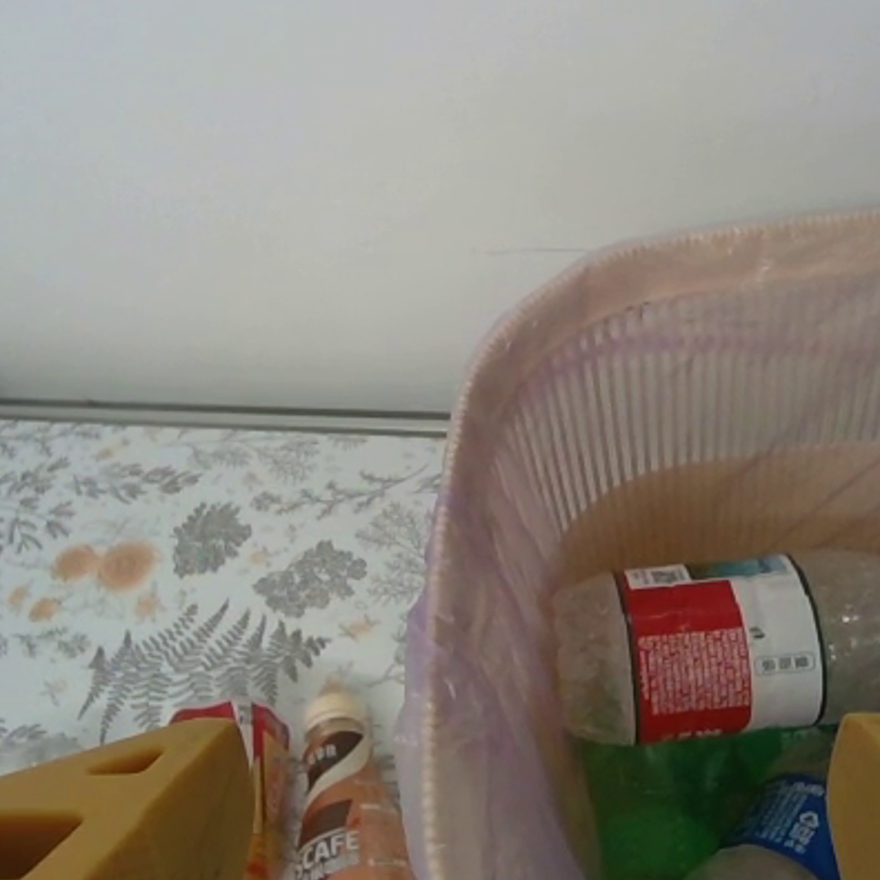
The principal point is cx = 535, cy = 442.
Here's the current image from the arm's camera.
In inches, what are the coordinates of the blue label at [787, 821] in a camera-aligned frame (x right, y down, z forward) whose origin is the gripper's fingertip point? (3.7, 4.2, 9.2)
